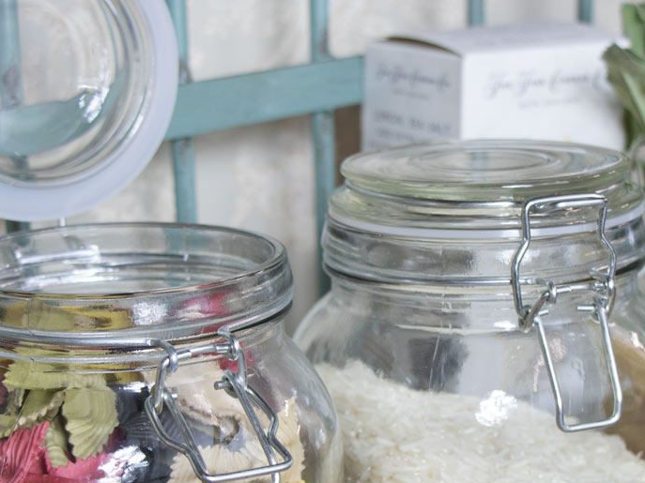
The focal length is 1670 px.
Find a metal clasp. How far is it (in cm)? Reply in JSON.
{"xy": [553, 291], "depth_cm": 49.1}
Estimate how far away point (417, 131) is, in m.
0.635
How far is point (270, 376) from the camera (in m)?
0.491
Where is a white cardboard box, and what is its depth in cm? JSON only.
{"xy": [491, 86], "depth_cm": 61.8}
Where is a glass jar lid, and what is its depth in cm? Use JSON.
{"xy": [487, 169], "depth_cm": 53.3}
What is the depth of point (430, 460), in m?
0.508
